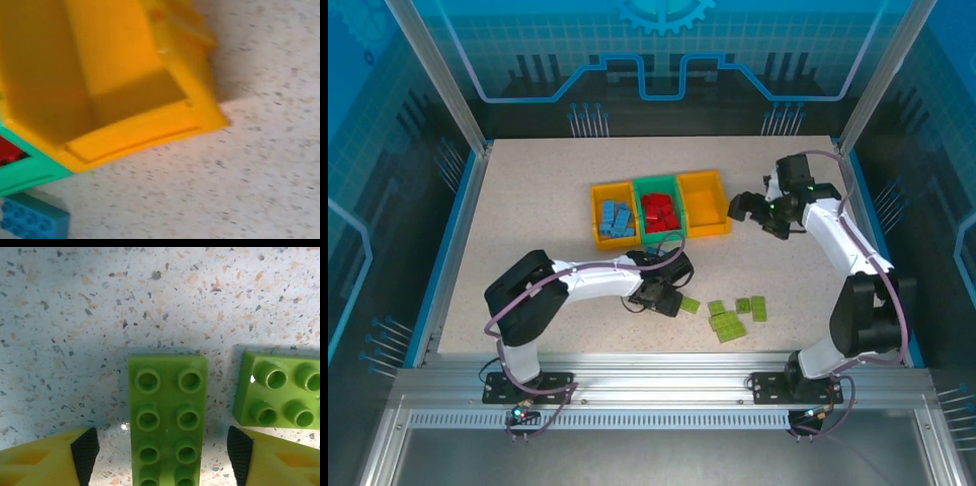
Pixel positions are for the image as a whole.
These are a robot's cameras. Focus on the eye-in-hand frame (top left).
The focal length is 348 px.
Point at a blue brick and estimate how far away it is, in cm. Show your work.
Location: (35, 220)
Edge pixels: (1, 207), (68, 236)
Size in the image = √((68 − 1)² + (236 − 207)²) = 73 px
Real size ≈ 6.7 cm
Distance from the camera = focal length × real size ÷ size in the image = 348 × 6.7 ÷ 73 = 31.9 cm
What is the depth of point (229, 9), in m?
0.219
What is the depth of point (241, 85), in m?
0.221
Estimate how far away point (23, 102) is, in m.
0.214
